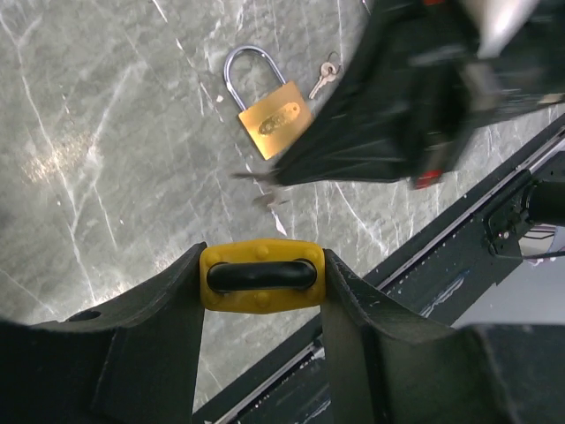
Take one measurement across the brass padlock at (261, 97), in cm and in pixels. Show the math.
Actual size ≈ 5.0 cm
Opposite edges: (242, 110), (286, 82)
Apparent size = sqrt((286 - 242)^2 + (110 - 82)^2) = 52 px
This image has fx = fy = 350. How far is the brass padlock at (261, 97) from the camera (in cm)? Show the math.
Depth = focal length * actual size / apparent size = 350 * 5.0 / 52 = 33.7 cm
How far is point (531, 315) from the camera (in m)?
0.564
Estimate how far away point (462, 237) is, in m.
0.475
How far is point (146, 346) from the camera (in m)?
0.070
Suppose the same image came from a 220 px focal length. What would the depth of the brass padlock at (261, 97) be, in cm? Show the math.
Depth = focal length * actual size / apparent size = 220 * 5.0 / 52 = 21.2 cm
